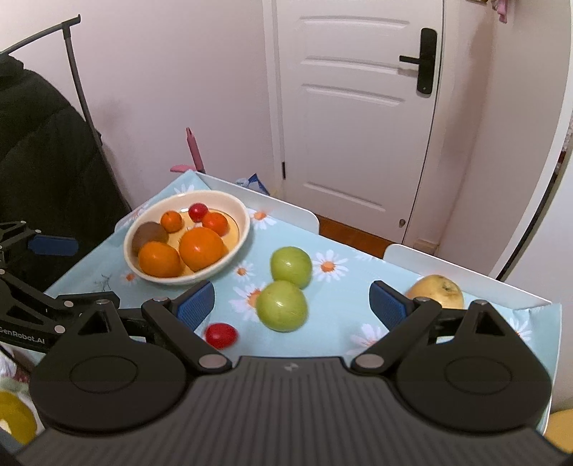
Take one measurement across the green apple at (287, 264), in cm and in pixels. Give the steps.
Real size: about 5.1 cm
Edge pixels: (270, 259), (311, 272)
Size in the image = sqrt((311 - 270)^2 + (272 - 259)^2) = 43 px
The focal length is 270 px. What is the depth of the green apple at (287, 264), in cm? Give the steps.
Depth = focal length * real size / size in the image = 270 * 5.1 / 43 = 32.0 cm
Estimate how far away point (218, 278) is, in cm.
34.7
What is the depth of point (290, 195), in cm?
167.0
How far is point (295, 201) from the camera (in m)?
1.672
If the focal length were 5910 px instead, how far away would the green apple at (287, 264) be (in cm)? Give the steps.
Depth = focal length * real size / size in the image = 5910 * 5.1 / 43 = 701.0 cm
